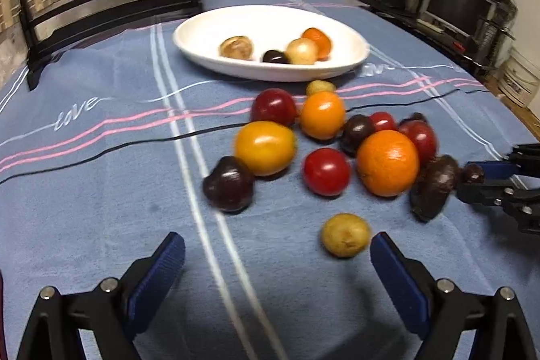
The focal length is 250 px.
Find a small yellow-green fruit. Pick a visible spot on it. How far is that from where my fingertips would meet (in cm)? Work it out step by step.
Where the fingertips would meet: pixel (276, 229), depth: about 13.1 cm
Small yellow-green fruit: pixel (345, 235), depth: about 12.5 cm
Forward = object depth - fingertip depth = 12.5 - 13.1 = -0.6 cm
Right of the fingertips: about 3.7 cm
Down from the fingertips: about 0.3 cm
Distance = sqrt(forward^2 + right^2 + down^2) = sqrt((-0.6)^2 + 3.7^2 + 0.3^2) = 3.8 cm
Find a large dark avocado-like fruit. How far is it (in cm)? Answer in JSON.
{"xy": [434, 187], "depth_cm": 13.6}
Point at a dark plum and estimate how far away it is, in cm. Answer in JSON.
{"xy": [472, 173], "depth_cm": 16.7}
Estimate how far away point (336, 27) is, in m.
0.345
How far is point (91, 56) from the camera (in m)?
0.288
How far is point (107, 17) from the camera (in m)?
0.315
